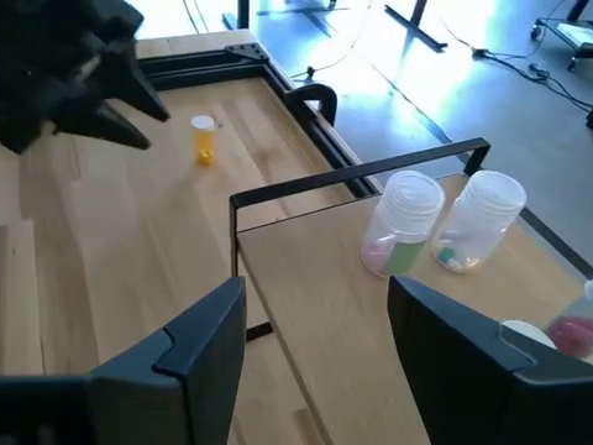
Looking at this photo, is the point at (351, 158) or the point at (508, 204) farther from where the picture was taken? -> point at (351, 158)
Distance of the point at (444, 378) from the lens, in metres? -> 0.079
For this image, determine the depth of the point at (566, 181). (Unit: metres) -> 2.005
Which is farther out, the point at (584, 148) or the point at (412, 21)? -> point at (412, 21)
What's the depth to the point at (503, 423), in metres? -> 0.062
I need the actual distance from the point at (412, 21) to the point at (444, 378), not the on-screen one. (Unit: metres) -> 3.493
